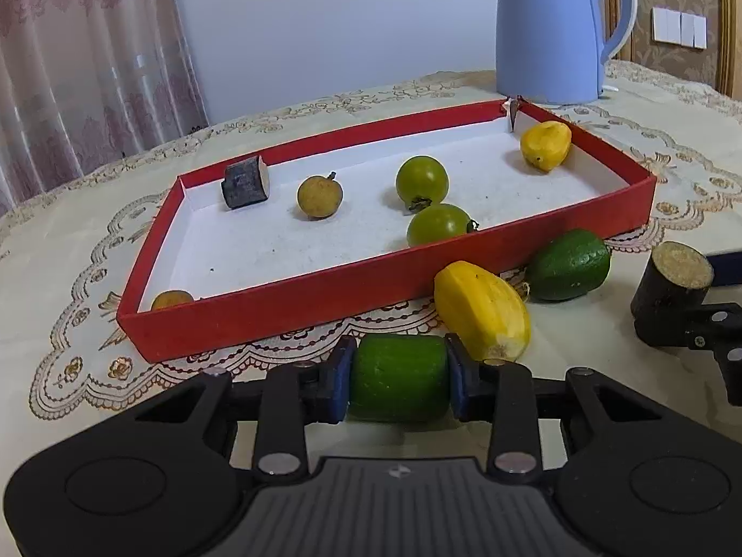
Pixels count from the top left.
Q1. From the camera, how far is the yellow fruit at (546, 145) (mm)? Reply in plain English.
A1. The yellow fruit at (546, 145) sits about 287 millimeters away.

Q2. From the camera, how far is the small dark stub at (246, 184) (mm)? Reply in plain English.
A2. The small dark stub at (246, 184) sits about 293 millimeters away.

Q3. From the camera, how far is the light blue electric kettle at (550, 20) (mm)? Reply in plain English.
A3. The light blue electric kettle at (550, 20) sits about 425 millimeters away.

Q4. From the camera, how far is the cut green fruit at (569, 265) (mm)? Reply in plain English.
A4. The cut green fruit at (569, 265) sits about 178 millimeters away.

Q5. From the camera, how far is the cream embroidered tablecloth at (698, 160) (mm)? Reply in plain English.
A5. The cream embroidered tablecloth at (698, 160) sits about 312 millimeters away.

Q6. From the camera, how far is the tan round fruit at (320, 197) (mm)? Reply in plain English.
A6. The tan round fruit at (320, 197) sits about 262 millimeters away.

